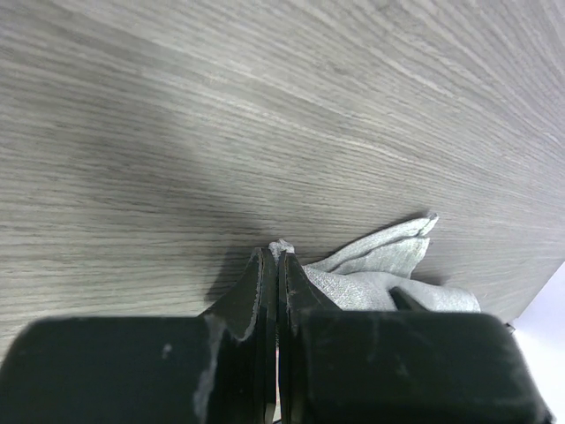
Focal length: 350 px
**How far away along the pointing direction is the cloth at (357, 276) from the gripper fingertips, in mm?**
19 mm

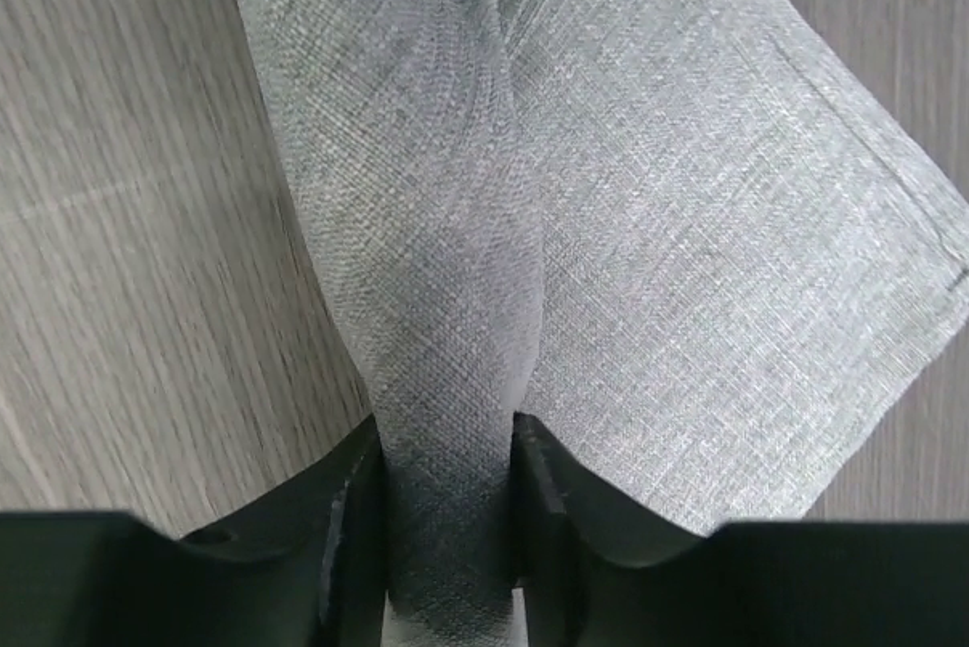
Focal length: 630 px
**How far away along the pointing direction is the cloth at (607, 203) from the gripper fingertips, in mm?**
43 mm

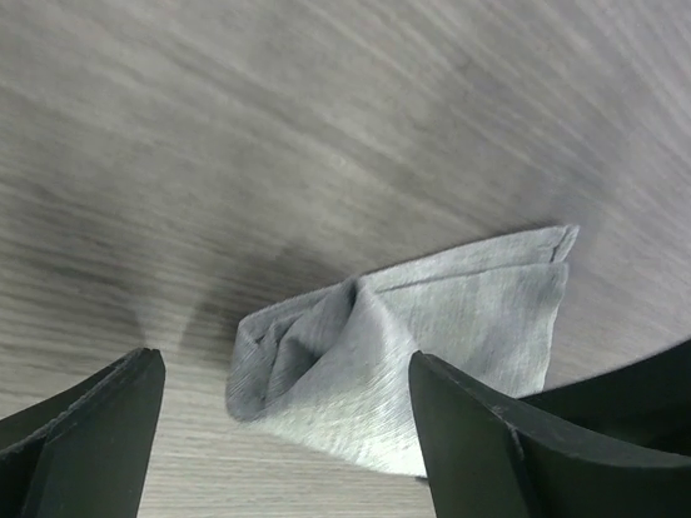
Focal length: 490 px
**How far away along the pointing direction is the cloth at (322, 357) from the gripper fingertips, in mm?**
16 mm

